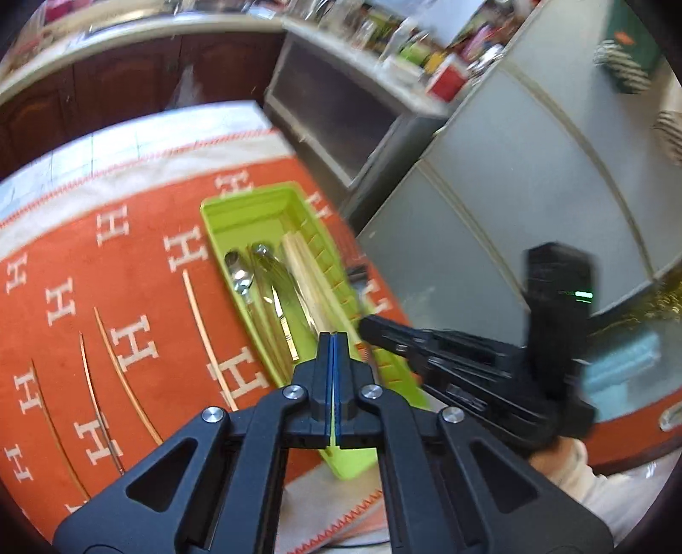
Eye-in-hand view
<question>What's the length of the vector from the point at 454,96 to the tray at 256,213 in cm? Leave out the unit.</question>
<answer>64.8</answer>
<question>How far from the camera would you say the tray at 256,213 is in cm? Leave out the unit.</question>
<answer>30.8</answer>
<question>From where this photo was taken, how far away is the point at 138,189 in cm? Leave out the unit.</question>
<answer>26.9</answer>
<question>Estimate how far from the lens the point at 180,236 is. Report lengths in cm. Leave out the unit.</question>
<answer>26.9</answer>
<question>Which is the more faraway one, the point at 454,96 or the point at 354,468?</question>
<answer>point at 454,96</answer>
